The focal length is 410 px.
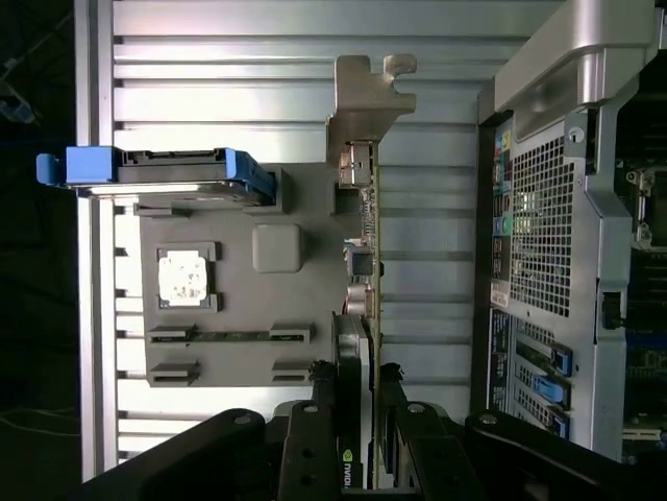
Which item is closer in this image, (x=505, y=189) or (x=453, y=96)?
(x=505, y=189)

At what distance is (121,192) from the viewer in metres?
0.241

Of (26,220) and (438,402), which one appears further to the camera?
(26,220)

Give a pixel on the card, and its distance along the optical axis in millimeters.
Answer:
(363, 262), 151 millimeters

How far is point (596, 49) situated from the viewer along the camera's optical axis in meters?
0.214

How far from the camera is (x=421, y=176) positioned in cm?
38.1

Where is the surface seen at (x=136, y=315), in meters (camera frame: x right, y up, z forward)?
(-0.191, -0.059, 0.397)

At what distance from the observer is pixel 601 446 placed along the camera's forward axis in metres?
0.219

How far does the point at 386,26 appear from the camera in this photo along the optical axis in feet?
1.232

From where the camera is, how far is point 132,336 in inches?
15.82

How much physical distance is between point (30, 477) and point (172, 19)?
158.7 cm

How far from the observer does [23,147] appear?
4.088ft

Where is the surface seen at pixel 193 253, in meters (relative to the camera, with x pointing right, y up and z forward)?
(-0.125, 0.002, 0.370)

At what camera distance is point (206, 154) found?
0.232 meters

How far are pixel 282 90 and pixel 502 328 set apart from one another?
29.7cm

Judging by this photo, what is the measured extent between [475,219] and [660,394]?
227mm

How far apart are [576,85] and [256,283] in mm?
287

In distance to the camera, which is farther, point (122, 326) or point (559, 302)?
point (122, 326)
